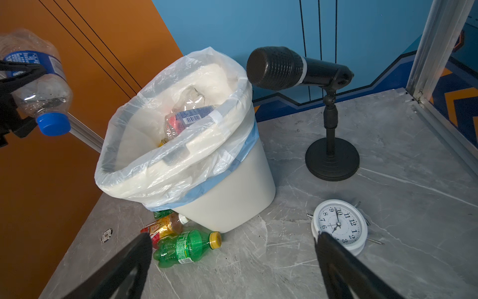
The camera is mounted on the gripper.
If the gripper sweeps from the far left of the camera view to the far right, does it pass the green bottle seen at x=183, y=248 after or before passing its current position?
before
If x were measured leftward from the right edge, which of the black microphone stand seen at x=332, y=159 and the image centre would have the higher x, the object or the centre?
the centre
